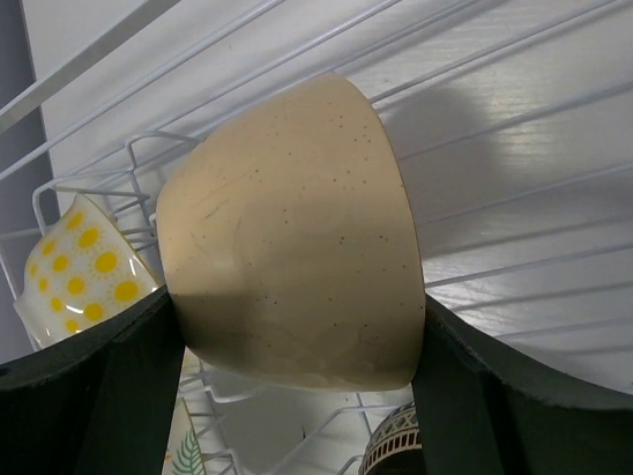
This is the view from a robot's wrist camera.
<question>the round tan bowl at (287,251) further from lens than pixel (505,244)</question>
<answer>No</answer>
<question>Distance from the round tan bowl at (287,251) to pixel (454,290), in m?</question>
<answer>0.143 metres</answer>
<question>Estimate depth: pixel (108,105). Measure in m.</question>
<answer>0.275 metres</answer>
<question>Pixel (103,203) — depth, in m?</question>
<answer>0.338 metres</answer>
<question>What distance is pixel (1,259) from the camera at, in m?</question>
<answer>0.282 metres</answer>
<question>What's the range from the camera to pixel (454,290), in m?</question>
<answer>0.230 metres</answer>
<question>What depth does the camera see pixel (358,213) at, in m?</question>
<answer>0.110 metres</answer>
